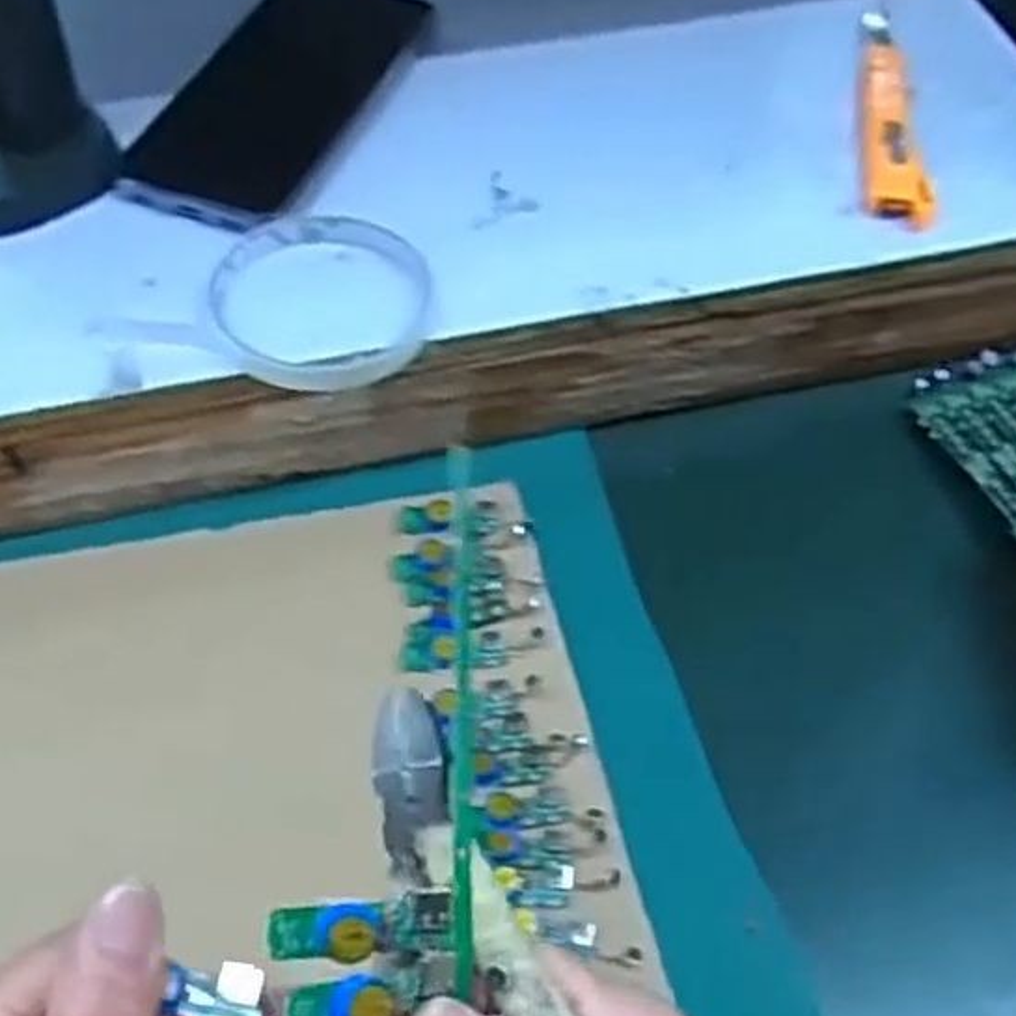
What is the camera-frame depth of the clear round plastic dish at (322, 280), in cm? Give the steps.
Edges: (207, 304), (432, 304)
Physical size across the view: about 8.2 cm
Apparent size = 432 - 207 = 225 px
Focal length: about 1200 px
Depth = focal length * physical size / apparent size = 1200 * 8.2 / 225 = 43.7 cm
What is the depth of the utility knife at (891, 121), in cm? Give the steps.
Edges: (880, 13), (902, 222)
Physical size across the view: about 8.9 cm
Apparent size = sqrt((902 - 880)^2 + (222 - 13)^2) = 210 px
Depth = focal length * physical size / apparent size = 1200 * 8.9 / 210 = 50.9 cm
